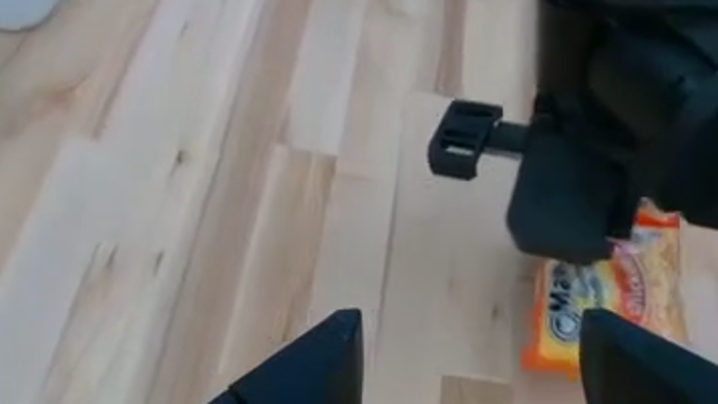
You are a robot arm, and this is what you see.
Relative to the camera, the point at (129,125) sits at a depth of 0.455 m.
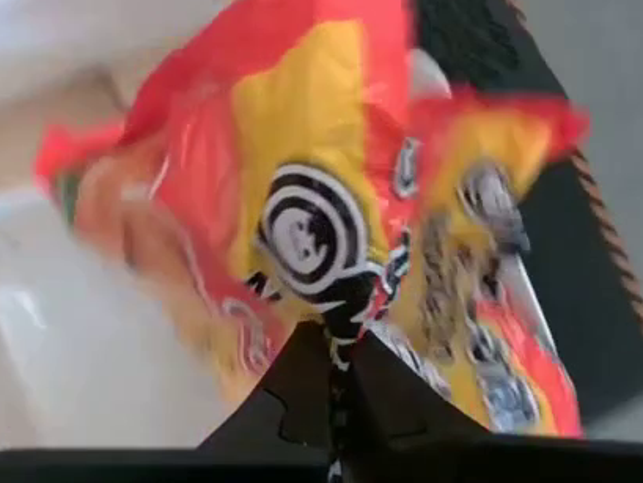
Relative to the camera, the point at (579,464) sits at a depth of 0.037 m.
